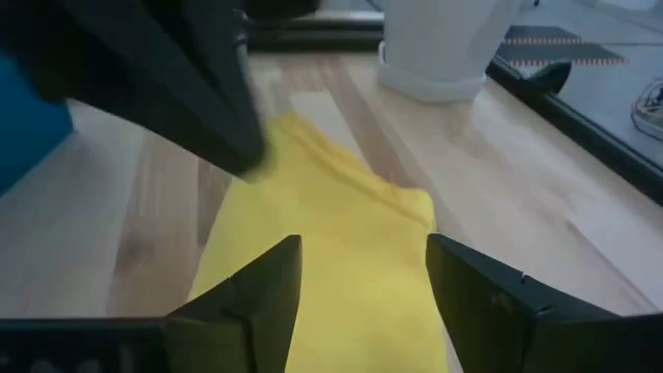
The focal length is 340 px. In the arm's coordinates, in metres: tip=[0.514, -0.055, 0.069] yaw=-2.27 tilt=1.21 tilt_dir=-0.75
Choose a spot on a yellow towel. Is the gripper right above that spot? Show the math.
Yellow towel: at (332, 260)
Where the gripper would land: (333, 347)
Error right in the image ≈ -0.002 m
Error up in the image ≈ 0.049 m
Image right, in the arm's axes = (cos(yaw), sin(yaw)) = (cos(-2.27), sin(-2.27)) = (-0.644, -0.765)
Image up, in the arm's axes = (-sin(yaw), cos(yaw)) = (0.765, -0.644)
Move = error right × image right + error up × image up = -0.002 × (-0.644, -0.765) + 0.049 × (0.765, -0.644) = (0.039, -0.030) m
Goal = tip + move = (0.514, -0.055) + (0.039, -0.030) = (0.553, -0.085) m
Length of the move = √(0.039² + (-0.030)²) = 0.049 m
Lined up (within 0.02 m)? 0.049 ≥ 0.02, so no
